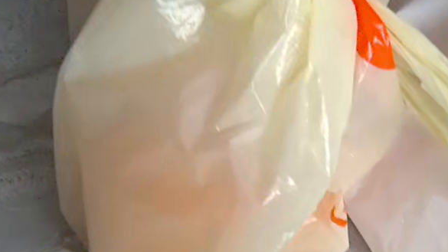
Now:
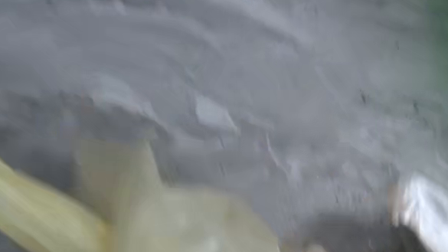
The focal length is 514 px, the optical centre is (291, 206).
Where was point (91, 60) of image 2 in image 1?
hidden
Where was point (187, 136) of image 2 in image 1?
out of view
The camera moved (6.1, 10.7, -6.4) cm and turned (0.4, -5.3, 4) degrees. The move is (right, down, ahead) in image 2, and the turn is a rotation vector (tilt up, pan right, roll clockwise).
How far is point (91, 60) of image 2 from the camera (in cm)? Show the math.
Same point in image 1: hidden, so can't triangulate
Estimated depth ≈ 35.7 cm
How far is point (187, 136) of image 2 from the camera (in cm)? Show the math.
Same point in image 1: out of view, so can't triangulate
Estimated depth ≈ 35.6 cm
